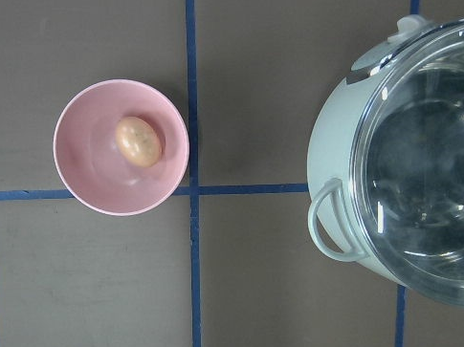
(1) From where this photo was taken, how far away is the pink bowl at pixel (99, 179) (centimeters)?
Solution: 47.8 cm
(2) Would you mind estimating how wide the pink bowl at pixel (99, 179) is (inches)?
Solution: 5.3 in
